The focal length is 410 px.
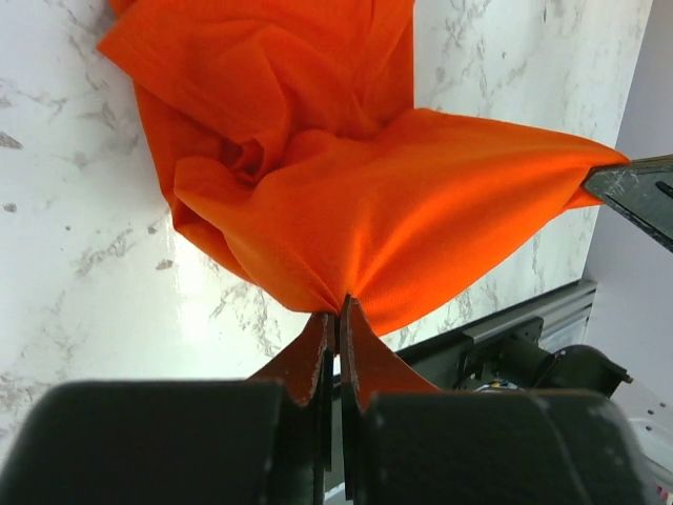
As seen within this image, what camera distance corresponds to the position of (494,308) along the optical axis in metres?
0.558

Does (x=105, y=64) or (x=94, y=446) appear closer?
(x=94, y=446)

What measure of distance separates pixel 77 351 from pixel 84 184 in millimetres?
104

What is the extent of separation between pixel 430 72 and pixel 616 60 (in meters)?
0.382

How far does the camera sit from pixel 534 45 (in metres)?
0.445

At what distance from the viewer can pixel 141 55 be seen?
217 millimetres

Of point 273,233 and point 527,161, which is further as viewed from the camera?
point 527,161

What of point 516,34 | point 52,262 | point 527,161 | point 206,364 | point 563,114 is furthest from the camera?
point 563,114

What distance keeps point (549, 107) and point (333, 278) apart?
1.564 feet

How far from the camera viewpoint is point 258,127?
25.6 cm

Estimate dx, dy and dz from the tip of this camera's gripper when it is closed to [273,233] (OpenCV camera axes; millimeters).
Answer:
(-25, -27, 13)

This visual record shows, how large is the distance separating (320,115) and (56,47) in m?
0.153

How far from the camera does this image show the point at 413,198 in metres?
0.172

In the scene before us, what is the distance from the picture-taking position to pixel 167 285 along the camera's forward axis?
27.6 centimetres

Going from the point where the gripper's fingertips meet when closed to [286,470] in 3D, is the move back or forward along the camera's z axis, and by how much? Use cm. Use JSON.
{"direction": "back", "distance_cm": 10.6}

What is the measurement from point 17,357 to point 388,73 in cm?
31.0

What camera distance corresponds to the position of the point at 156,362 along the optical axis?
0.287 m

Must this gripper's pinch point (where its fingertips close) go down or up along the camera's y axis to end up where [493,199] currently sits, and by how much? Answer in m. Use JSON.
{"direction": "up", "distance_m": 0.045}

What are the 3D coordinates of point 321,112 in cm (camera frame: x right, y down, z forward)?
(-1.5, -9.9, 28.6)

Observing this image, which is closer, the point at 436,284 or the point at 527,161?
the point at 436,284

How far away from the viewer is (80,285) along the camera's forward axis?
244mm

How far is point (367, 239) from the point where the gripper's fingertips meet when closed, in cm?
2.8

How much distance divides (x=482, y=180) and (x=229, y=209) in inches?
4.64

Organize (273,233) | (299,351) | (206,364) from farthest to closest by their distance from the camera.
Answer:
(206,364)
(273,233)
(299,351)

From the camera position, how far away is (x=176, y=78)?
0.753 ft

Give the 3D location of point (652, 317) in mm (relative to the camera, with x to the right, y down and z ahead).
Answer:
(540, 110, 709)

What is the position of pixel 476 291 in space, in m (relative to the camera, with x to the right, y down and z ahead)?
(0.169, 0.048, 0.518)
